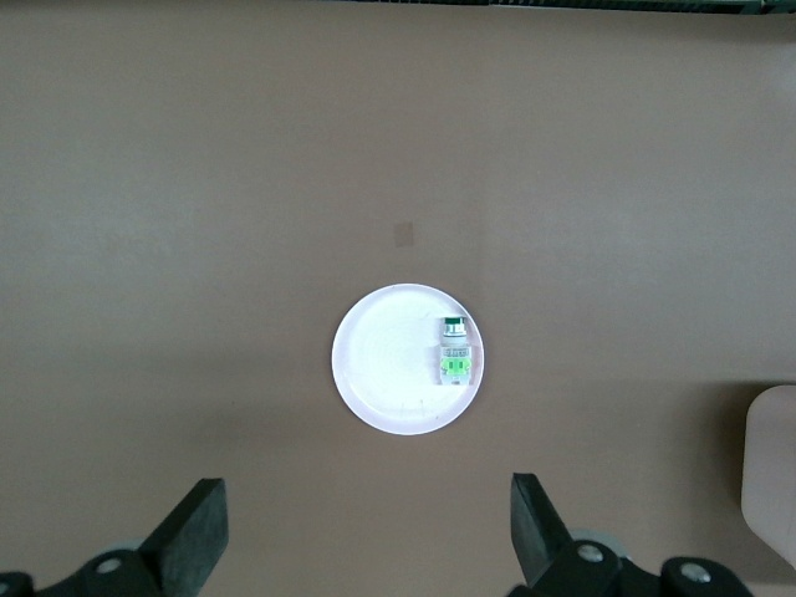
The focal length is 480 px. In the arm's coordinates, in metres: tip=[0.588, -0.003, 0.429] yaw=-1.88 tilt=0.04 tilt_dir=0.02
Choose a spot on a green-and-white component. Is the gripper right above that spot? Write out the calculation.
Green-and-white component: at (454, 348)
Going straight down, the gripper lands at: (398, 336)
Offset right in the image ≈ 0.066 m
Offset up in the image ≈ -0.013 m
Image right, in the arm's axes = (cos(yaw), sin(yaw)) = (cos(-1.88), sin(-1.88)) = (-0.304, -0.953)
Image up, in the arm's axes = (-sin(yaw), cos(yaw)) = (0.953, -0.304)
Move = offset right * image right + offset up * image up = 0.066 * (-0.304, -0.953) + (-0.013) * (0.953, -0.304) = (-0.032, -0.059) m
Target = tip + move = (0.588, -0.003) + (-0.032, -0.059) = (0.556, -0.062) m
Distance to move = sqrt((-0.032)^2 + (-0.059)^2) = 0.067 m
Lined up (within 0.02 m)? 0.067 >= 0.02, so no
